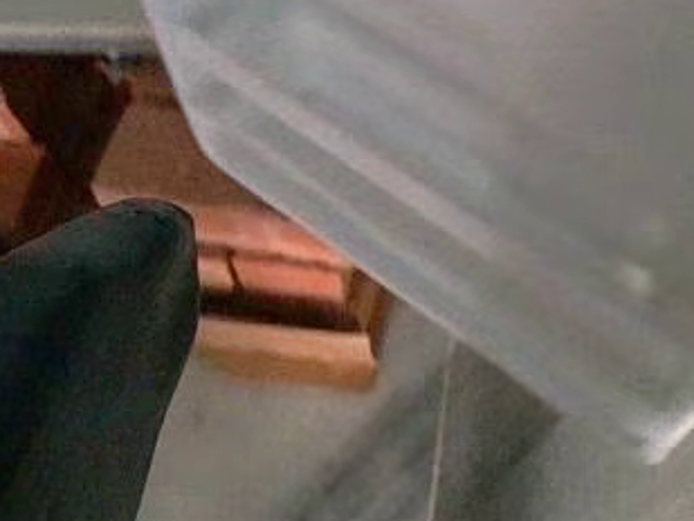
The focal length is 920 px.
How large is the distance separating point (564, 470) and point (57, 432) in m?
0.744

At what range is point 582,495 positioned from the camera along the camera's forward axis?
0.754 metres

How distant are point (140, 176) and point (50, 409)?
25.91 inches

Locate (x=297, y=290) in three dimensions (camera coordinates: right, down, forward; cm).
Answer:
(-3.9, 2.4, 76.6)

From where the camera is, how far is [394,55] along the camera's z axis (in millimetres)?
490

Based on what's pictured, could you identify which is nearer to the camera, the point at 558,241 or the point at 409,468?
the point at 558,241

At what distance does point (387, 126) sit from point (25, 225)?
0.468 meters

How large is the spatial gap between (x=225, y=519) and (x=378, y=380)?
6.69 inches

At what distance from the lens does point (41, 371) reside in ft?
0.224

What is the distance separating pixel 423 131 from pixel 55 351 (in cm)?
44.9

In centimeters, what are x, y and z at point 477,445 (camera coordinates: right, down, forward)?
(11.1, 15.6, 78.4)

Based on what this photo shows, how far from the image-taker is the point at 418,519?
0.766 m

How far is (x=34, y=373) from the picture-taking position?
6.8 cm

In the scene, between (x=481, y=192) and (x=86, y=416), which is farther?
(x=481, y=192)

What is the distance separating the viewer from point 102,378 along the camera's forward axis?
77mm

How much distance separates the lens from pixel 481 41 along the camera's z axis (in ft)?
1.431

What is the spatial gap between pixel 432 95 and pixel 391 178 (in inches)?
2.01

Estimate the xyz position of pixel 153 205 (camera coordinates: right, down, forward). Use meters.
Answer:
(-0.020, -0.006, 0.098)

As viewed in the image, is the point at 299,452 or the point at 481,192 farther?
the point at 299,452

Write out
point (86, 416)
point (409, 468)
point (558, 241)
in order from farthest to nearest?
point (409, 468)
point (558, 241)
point (86, 416)

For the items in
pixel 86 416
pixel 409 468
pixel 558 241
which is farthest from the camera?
pixel 409 468

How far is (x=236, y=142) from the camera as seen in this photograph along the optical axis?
0.536 m

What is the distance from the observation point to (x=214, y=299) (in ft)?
2.614
